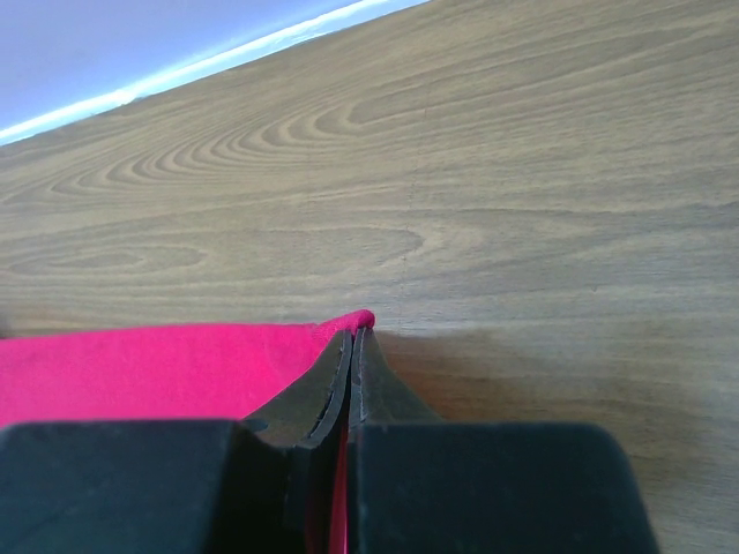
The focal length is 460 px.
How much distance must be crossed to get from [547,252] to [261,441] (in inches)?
6.55

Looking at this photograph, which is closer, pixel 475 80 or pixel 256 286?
pixel 475 80

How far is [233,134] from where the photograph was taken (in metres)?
0.301

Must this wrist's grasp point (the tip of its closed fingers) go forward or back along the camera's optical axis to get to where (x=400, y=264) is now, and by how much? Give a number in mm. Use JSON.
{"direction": "forward", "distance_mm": 67}

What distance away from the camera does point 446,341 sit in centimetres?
19.7

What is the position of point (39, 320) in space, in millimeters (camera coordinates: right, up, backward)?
(-277, -33, -377)

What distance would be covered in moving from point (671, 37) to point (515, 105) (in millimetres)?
62

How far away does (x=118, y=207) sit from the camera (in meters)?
0.354

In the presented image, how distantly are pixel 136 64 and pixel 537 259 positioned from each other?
357 mm

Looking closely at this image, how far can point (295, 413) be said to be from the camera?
80 mm

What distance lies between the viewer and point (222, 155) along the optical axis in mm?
302

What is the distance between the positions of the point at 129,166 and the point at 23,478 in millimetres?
381

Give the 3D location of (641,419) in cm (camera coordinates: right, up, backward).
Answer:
(9.3, -4.8, -15.5)

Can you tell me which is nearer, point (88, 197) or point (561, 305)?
point (561, 305)

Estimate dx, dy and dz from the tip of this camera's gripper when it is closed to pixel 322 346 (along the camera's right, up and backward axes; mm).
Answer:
(-19, -14, -77)

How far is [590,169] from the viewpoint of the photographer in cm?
18.2

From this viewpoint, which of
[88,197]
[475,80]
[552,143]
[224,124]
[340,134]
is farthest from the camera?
[88,197]

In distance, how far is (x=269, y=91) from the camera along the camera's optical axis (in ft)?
0.960

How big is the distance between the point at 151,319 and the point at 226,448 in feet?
0.989

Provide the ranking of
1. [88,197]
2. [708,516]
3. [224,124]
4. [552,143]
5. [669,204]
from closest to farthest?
[708,516]
[669,204]
[552,143]
[224,124]
[88,197]

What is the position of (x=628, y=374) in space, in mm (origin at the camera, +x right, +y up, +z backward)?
(91, -33, -160)

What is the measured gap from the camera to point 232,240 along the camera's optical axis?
27.8 centimetres

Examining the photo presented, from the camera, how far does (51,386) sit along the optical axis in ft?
1.071

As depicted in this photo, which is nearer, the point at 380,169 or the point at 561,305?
the point at 561,305

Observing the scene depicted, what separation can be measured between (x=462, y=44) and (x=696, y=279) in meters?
0.152

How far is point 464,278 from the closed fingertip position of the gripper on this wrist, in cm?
7.0

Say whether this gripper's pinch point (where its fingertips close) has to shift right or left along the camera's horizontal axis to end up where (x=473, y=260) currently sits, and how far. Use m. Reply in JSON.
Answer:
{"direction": "right", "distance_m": 0.050}
